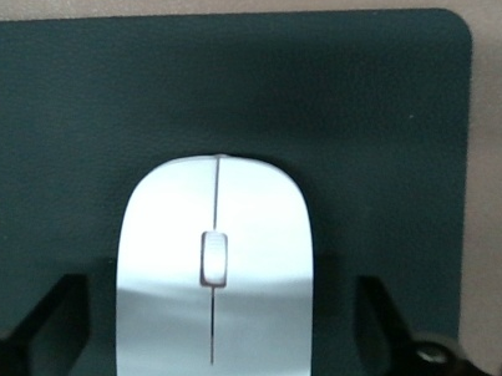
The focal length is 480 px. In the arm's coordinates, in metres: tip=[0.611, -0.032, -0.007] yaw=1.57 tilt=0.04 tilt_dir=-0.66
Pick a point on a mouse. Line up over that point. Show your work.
Mouse: pixel (214, 288)
Spot straight below the gripper: (221, 306)
Offset right in the picture ≈ 0.001 m
Offset up in the picture ≈ 0.017 m
Picture right, in the arm's axes = (cos(yaw), sin(yaw)) = (cos(1.57), sin(1.57)) = (0.001, 1.000)
Picture up, in the arm's axes = (-sin(yaw), cos(yaw)) = (-1.000, 0.001)
Move = offset right · picture right + offset up · picture up = 0.001 · (0.001, 1.000) + 0.017 · (-1.000, 0.001) = (-0.017, 0.001) m
Goal = tip + move = (0.611, -0.032) + (-0.017, 0.001) = (0.594, -0.031) m
Distance to move = √((-0.017)² + 0.001²) = 0.017 m
Already lined up (within 0.02 m)? 0.017 < 0.02, so yes
